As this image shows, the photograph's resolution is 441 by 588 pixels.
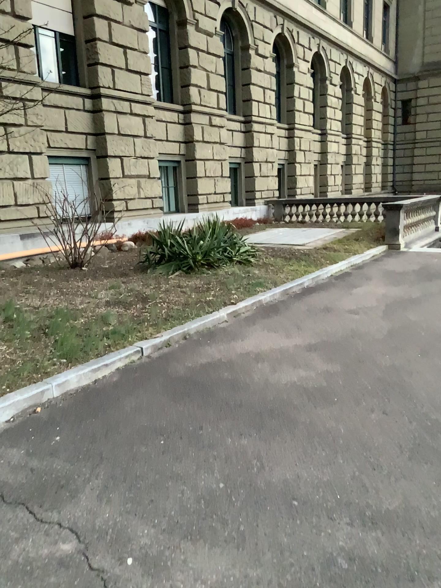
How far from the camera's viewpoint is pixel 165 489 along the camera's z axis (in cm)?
254

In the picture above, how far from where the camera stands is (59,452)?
2.89 meters

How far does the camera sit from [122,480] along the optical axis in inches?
103

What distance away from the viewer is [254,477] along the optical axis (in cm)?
263

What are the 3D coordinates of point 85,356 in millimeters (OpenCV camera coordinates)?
(-1180, 601, 4289)

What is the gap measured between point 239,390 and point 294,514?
143 cm

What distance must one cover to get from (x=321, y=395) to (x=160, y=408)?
1182mm

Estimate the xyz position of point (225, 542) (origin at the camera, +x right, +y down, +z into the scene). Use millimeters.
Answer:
(25, 1128, 2166)

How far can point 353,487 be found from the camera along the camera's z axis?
254 cm

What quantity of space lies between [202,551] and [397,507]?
0.98 meters

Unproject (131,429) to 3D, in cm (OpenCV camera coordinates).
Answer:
(-57, 92, 315)

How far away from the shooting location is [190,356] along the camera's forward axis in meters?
4.46

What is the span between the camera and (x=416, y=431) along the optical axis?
3.08 metres

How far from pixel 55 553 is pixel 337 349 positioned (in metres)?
3.08

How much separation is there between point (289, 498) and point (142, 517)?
73 centimetres

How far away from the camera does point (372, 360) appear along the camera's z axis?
425cm

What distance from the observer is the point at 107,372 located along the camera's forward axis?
4094 mm
